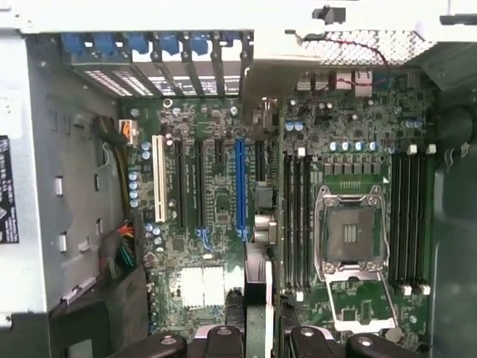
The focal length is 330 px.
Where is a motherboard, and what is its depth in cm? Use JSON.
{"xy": [329, 188], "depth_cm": 34.5}
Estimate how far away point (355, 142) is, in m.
0.341
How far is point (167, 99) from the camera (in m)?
0.332
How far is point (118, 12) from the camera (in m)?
0.180
